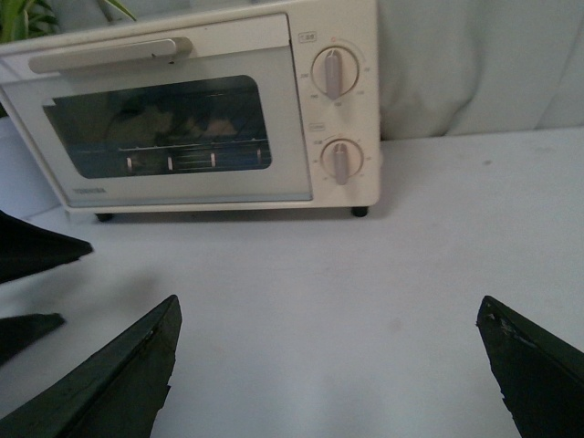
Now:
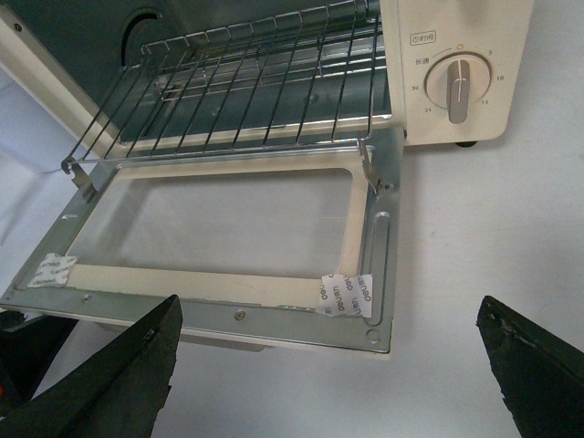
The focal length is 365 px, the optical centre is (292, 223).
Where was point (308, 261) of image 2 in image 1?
[228, 286]
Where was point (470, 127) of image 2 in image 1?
[354, 194]
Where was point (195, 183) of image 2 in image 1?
[144, 233]
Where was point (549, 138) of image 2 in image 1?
[415, 214]
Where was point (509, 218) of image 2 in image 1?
[383, 260]
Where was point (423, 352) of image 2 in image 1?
[309, 347]
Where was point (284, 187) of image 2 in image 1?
[218, 237]
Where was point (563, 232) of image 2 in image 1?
[418, 269]
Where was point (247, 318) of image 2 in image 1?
hidden
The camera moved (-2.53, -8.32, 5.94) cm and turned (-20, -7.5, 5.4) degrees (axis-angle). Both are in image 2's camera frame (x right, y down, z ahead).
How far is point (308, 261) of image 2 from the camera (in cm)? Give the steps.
Match in image 1: (228, 286)
Lens distortion: small
Without the rotation = (228, 286) rotated by (20, 7.5, -5.4) degrees = (277, 161)
Parallax in y = 161 - 261 = -100 px
Pixels from centre = 161 - 223 = -62 px
Depth = (focal length · move down - pixels from centre · move ahead) / parallax = (365 · (-8.32) - (-62) · 5.94) / (-100) = (-3036.8 - (-368.28)) / (-100) = -2668.52 / (-100) = 26.7 cm
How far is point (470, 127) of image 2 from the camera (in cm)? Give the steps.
Match in image 1: (354, 194)
Lens distortion: small
Without the rotation = (354, 194) rotated by (20, 7.5, -5.4) degrees = (404, 44)
Parallax in y = 44 - 127 = -83 px
Pixels from centre = 44 - 223 = -179 px
Depth = (focal length · move down - pixels from centre · move ahead) / parallax = (365 · (-8.32) - (-179) · 5.94) / (-83) = (-3036.8 - (-1063.26)) / (-83) = -1973.54 / (-83) = 23.8 cm
